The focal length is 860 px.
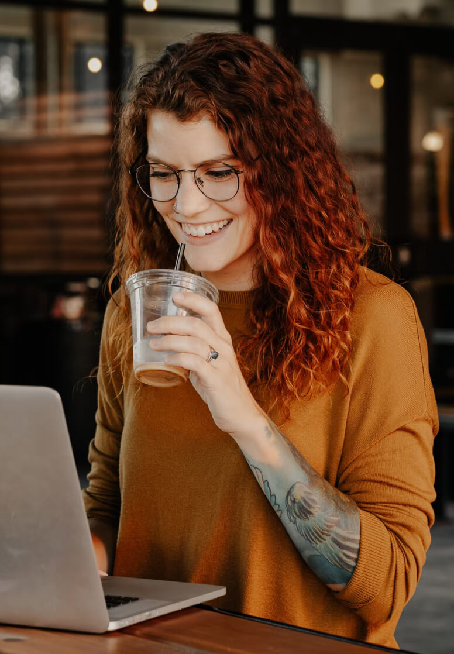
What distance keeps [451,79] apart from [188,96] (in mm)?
5692

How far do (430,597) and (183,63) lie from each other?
3.08 meters

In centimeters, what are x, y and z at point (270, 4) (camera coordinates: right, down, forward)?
(31, -236, 628)

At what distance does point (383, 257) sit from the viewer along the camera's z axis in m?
1.62

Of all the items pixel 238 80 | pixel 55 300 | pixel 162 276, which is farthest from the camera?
pixel 55 300

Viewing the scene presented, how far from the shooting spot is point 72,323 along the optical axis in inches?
236

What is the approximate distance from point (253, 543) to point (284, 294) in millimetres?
415

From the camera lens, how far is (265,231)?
4.63 ft

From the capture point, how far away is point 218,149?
1.36 metres

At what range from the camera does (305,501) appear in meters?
1.24

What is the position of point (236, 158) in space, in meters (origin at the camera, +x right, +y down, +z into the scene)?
(0.01, -0.27, 1.38)

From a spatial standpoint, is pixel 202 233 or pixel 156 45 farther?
pixel 156 45

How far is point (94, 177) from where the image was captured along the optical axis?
615 cm

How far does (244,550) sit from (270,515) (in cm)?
7

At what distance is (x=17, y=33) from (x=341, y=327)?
5336 millimetres

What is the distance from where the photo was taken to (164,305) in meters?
1.17

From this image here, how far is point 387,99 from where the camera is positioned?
638 cm

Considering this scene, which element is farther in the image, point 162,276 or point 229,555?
point 229,555

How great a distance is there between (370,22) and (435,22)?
58cm

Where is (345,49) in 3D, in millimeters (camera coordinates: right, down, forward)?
(870, -2038, 6297)

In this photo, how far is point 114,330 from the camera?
1623 millimetres

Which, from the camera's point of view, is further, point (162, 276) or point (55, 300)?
point (55, 300)

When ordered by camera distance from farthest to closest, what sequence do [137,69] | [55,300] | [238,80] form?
[55,300] > [137,69] > [238,80]
